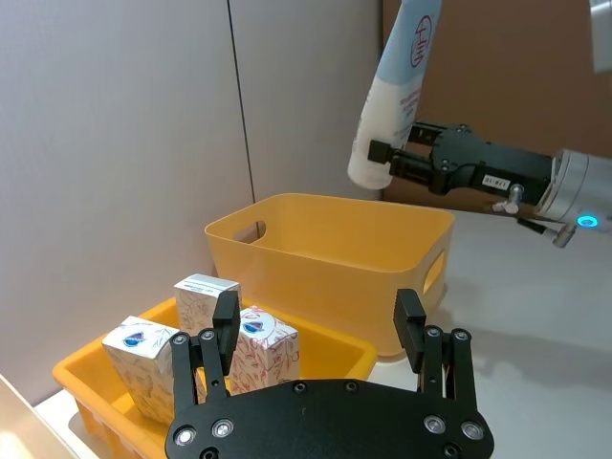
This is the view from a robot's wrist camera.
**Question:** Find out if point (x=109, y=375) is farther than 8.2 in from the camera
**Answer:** yep

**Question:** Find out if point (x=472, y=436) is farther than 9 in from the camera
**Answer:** nope

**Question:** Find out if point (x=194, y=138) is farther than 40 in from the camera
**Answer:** nope

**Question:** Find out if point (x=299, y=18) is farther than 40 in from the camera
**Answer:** nope

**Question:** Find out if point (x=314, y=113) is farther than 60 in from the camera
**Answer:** nope

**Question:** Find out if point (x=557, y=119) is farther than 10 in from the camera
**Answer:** yep

